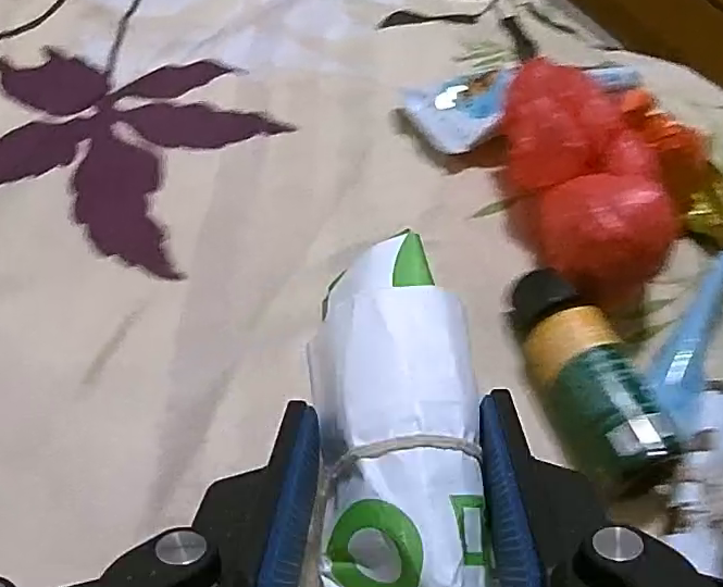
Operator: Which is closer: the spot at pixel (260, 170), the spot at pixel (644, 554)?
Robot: The spot at pixel (644, 554)
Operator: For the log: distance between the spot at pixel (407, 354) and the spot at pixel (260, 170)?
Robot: Roughly 12.5 cm
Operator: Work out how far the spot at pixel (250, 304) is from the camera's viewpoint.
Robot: Roughly 18.5 cm
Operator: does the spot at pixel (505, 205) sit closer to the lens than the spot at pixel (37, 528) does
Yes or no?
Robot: No
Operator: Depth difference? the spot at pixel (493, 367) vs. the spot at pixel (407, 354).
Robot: Roughly 6.7 cm
